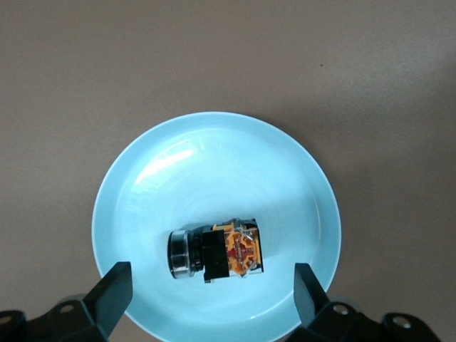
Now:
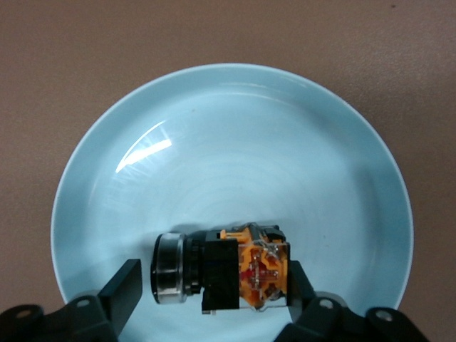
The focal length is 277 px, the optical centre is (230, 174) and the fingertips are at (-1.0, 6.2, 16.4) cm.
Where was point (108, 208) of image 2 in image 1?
[129, 211]
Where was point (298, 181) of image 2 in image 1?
[262, 188]
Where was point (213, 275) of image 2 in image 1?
[209, 255]
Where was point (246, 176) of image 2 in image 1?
[226, 185]
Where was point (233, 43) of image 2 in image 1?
[212, 94]
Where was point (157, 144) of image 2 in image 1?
[162, 165]
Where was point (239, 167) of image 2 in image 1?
[221, 180]
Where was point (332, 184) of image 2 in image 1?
[286, 191]
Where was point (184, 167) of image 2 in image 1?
[182, 180]
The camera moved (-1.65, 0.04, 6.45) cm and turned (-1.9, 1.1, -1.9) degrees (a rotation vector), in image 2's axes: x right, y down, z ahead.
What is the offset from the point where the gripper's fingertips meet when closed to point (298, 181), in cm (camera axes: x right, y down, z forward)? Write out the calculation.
Match in image 1: (262, 188)
Lens distortion: small
With the camera's turn undone = (262, 188) rotated by (1.9, -1.1, 1.9) degrees = (256, 180)
Disparity in x = 256 − 298 = -42 px
Pixels from centre = 256 − 230 = 26 px
Depth = (focal length × move right − pixels from centre × move ahead) / disparity = (277 × (-1.65) − 26 × 6.45) / (-42) = (-457.05 − 167.7) / (-42) = -624.75 / (-42) = 14.9 cm
Right of the camera = (x − centre x) × depth / focal length = (298 − 230) × 14.9 / 277 = 3.7 cm
Down from the camera = (y − centre y) × depth / focal length = (181 − 174) × 14.9 / 277 = 0.4 cm
Offset = (right, down, depth) − fingertips = (3.7, 0.4, 14.9) − (-1.0, 6.2, 16.4) = (4.7, -5.8, -1.5) cm
Is that point where the fingertips would close? no
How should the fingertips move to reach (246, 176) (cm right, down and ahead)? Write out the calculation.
Match in image 1: (226, 185)
Lens distortion: small
With the camera's turn undone = (226, 185) rotated by (1.9, -1.1, 1.9) degrees = (220, 176)
Disparity in x = 220 − 246 = -26 px
Pixels from centre = 220 − 230 = -10 px
Depth = (focal length × move right − pixels from centre × move ahead) / disparity = (277 × (-1.65) − (-10) × 6.45) / (-26) = (-457.05 − (-64.5)) / (-26) = -392.55 / (-26) = 15.1 cm
Right of the camera = (x − centre x) × depth / focal length = (246 − 230) × 15.1 / 277 = 0.9 cm
Down from the camera = (y − centre y) × depth / focal length = (176 − 174) × 15.1 / 277 = 0.1 cm
Offset = (right, down, depth) − fingertips = (0.9, 0.1, 15.1) − (-1.0, 6.2, 16.4) = (1.9, -6.1, -1.3) cm
Is that point where the fingertips would close? no
